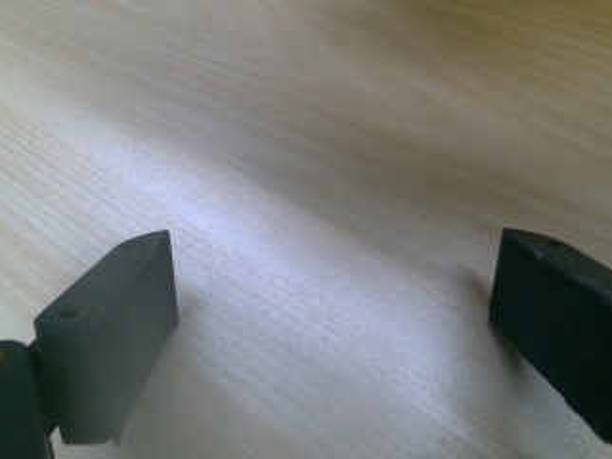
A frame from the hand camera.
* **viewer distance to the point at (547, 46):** 6.0 inches.
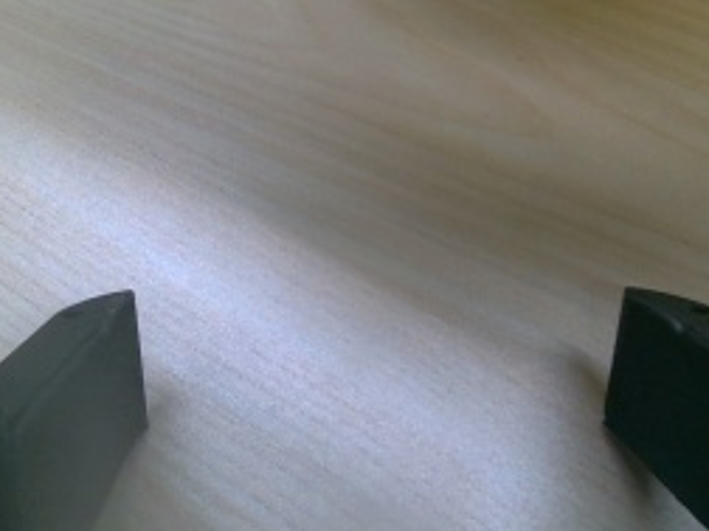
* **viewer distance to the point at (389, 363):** 4.2 inches.
